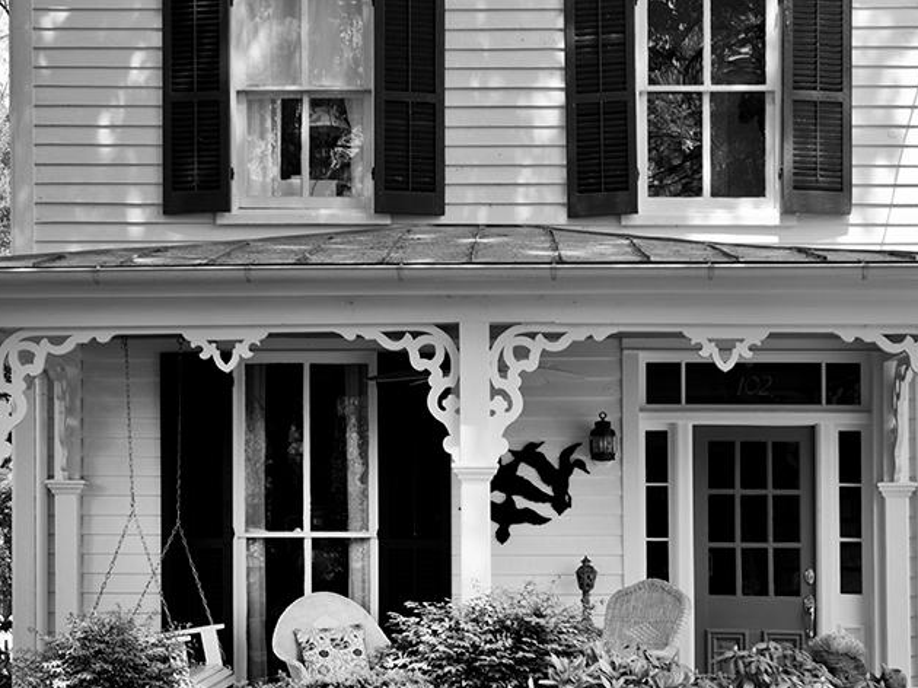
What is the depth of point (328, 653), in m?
9.914
